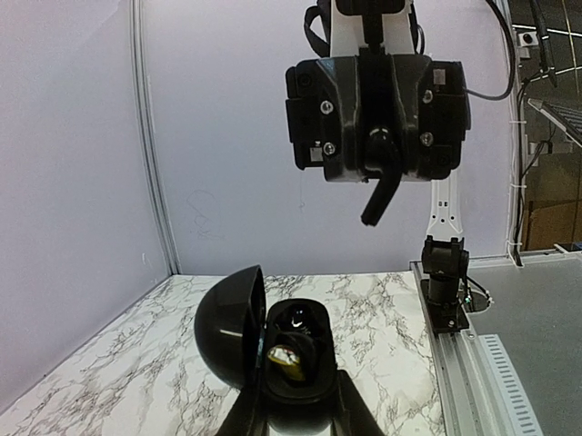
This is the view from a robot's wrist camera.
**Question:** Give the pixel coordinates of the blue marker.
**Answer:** I can't see the blue marker here.

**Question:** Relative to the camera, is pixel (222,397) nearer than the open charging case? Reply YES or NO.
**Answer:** NO

